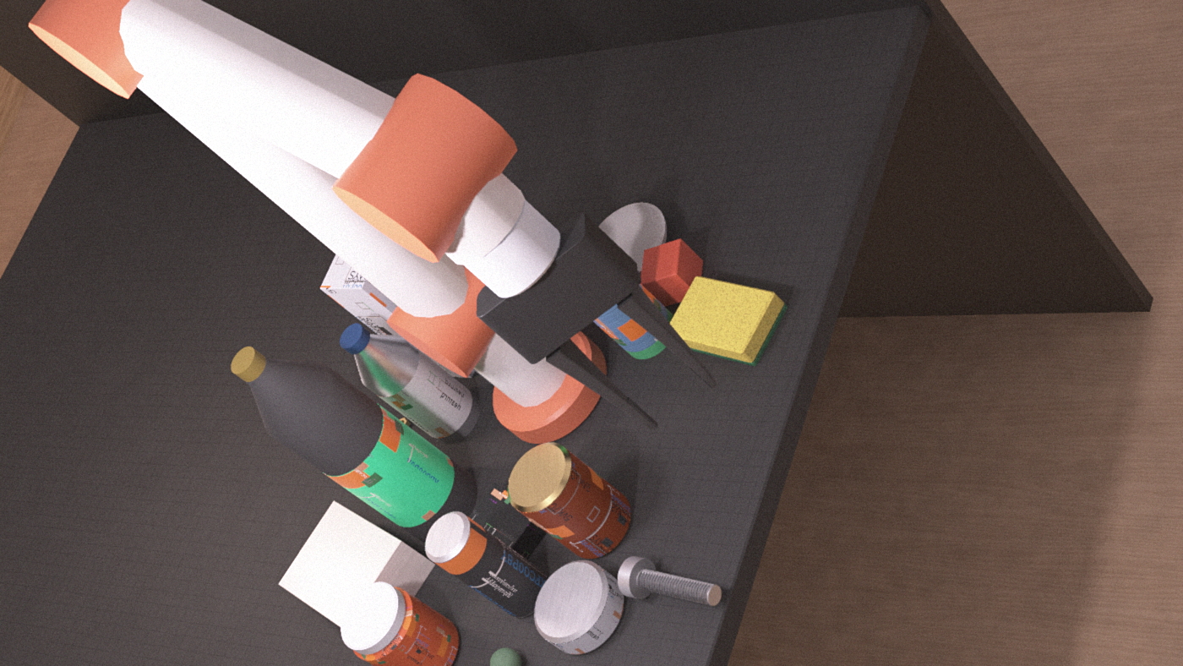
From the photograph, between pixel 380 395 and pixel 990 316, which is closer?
pixel 380 395

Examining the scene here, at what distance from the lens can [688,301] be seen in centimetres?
189.4

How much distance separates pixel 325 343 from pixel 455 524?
56.3 centimetres

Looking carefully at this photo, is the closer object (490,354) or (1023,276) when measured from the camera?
(490,354)

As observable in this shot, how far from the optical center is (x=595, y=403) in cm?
193.0

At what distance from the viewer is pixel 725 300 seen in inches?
73.39

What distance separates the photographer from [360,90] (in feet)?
4.634

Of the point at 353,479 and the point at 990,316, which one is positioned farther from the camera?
the point at 990,316

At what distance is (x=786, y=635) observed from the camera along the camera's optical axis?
243.3cm

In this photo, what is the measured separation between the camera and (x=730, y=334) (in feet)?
6.022

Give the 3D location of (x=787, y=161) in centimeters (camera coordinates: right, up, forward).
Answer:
(20.5, 17.9, 195.9)

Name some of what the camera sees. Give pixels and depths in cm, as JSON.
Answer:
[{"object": "bottle", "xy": [412, 384], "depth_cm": 196.2}]

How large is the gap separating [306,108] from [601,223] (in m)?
0.674

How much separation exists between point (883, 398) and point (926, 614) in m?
0.339

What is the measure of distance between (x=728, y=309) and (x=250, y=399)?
71.5 cm

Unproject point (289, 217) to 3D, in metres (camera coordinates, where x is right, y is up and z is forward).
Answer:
(-0.395, 0.151, 2.458)

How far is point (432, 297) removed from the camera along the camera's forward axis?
1.793 m

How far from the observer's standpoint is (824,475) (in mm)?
2535
